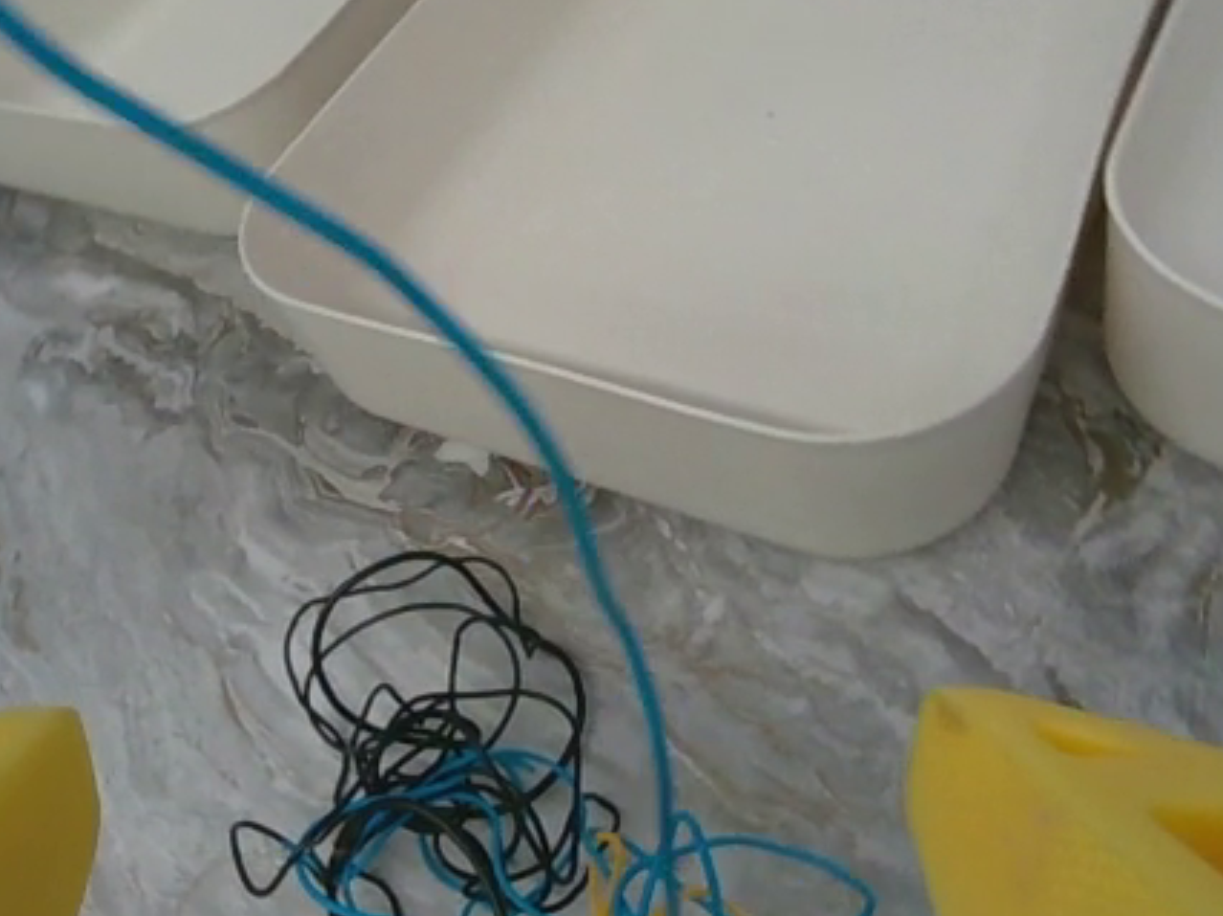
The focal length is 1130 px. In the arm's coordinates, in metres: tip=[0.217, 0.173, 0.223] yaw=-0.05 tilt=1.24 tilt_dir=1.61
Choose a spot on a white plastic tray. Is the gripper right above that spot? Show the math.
White plastic tray: pixel (733, 133)
Spot straight below the gripper: below the picture
Error right in the picture ~ 0.048 m
Error up in the picture ~ 0.333 m
Picture right, in the arm's axes = (cos(yaw), sin(yaw)) = (cos(-0.05), sin(-0.05)) = (0.999, -0.050)
Picture up, in the arm's axes = (-sin(yaw), cos(yaw)) = (0.050, 0.999)
Move = error right * picture right + error up * picture up = 0.048 * (0.999, -0.050) + 0.333 * (0.050, 0.999) = (0.065, 0.330) m
Target = tip + move = (0.217, 0.173) + (0.065, 0.330) = (0.282, 0.503) m
Length of the move = sqrt(0.065**2 + 0.330**2) = 0.336 m
Lined up (within 0.02 m)? 0.336 >= 0.02, so no
